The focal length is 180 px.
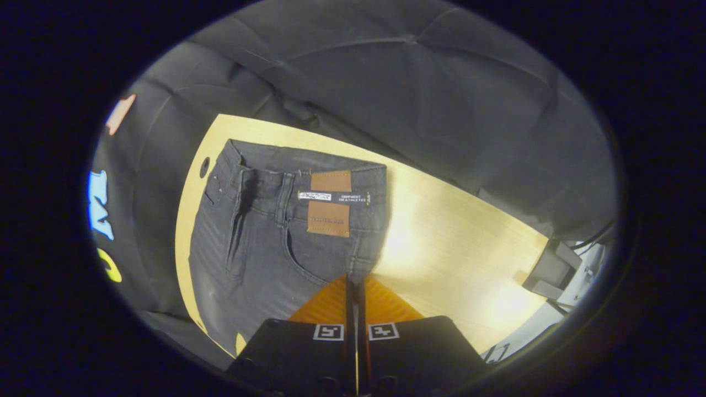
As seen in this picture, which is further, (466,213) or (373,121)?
(373,121)

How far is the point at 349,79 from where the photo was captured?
36.5 cm

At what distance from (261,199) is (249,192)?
19 millimetres

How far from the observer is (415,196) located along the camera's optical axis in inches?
5.98

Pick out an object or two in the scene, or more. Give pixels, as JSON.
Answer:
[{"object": "light wooden table", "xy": [452, 236]}, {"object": "black box", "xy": [551, 269]}]

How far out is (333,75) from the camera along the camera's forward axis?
357 mm

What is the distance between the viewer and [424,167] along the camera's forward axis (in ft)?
2.47

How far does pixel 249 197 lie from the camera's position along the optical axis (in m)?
0.19

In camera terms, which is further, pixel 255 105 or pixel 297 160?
pixel 255 105

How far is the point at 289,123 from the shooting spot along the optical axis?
776 millimetres

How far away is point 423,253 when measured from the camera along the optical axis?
0.470 ft

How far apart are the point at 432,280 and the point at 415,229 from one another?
2.27 inches

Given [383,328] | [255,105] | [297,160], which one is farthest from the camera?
[255,105]

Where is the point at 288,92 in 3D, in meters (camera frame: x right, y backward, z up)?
(-0.229, -0.475, 0.438)

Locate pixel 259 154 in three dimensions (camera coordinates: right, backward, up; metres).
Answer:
(-0.129, -0.209, 0.074)

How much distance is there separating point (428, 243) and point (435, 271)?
1.21 inches

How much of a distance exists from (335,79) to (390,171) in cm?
41.9

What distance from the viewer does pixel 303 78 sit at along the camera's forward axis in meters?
0.38
